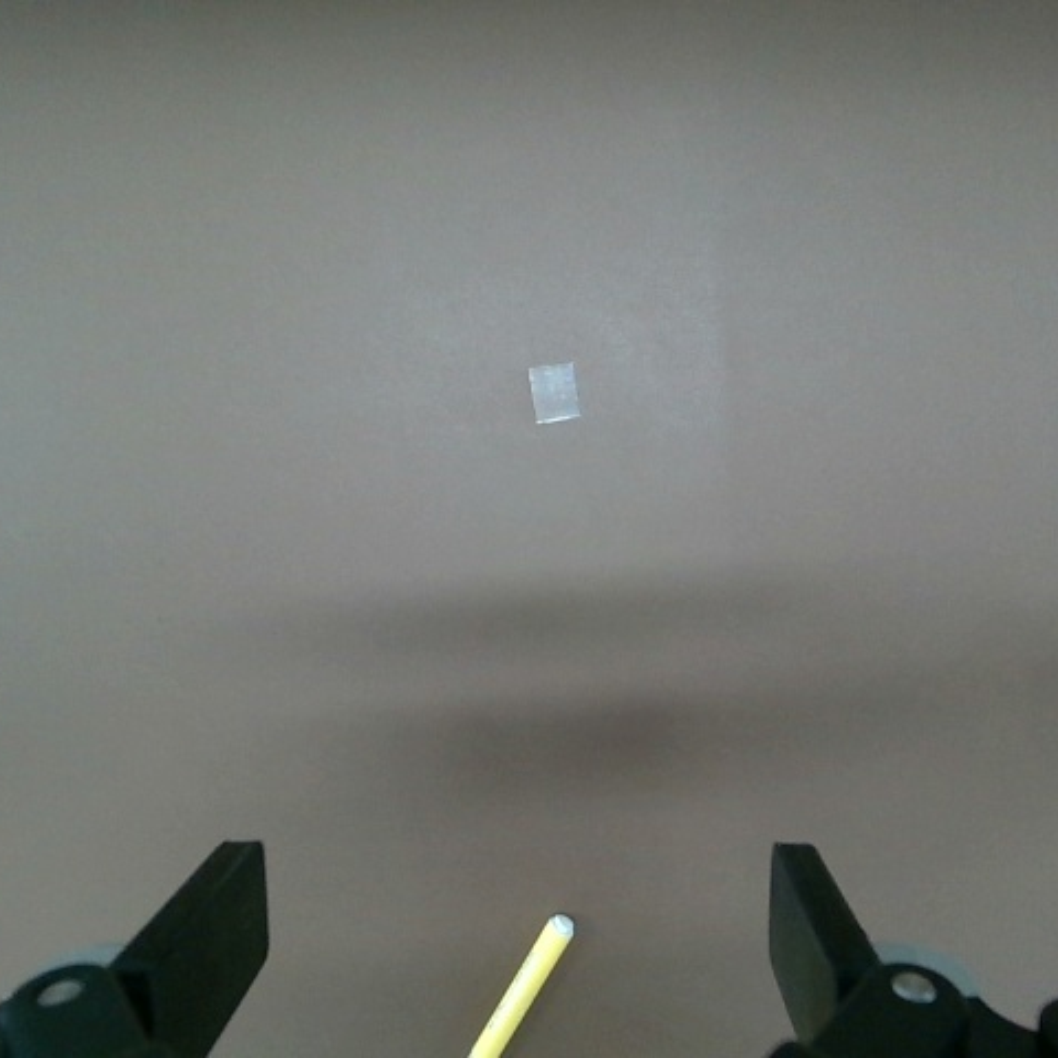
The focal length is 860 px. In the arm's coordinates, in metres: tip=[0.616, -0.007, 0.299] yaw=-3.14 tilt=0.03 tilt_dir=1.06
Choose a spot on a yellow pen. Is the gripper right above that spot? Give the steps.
Yellow pen: at (554, 937)
Where the gripper would land: (564, 587)
Offset right in the picture: about -0.008 m
Offset up in the picture: about -0.198 m
Picture right, in the arm's axes = (cos(yaw), sin(yaw)) = (cos(-3.14), sin(-3.14)) = (-1.000, -0.002)
Picture up, in the arm's axes = (-sin(yaw), cos(yaw)) = (0.002, -1.000)
Move = offset right * picture right + offset up * picture up = -0.008 * (-1.000, -0.002) + (-0.198) * (0.002, -1.000) = (0.008, 0.198) m
Goal = tip + move = (0.616, -0.007) + (0.008, 0.198) = (0.624, 0.191) m
Length of the move = sqrt(0.008^2 + 0.198^2) = 0.198 m
Lined up (within 0.02 m)? 0.198 >= 0.02, so no
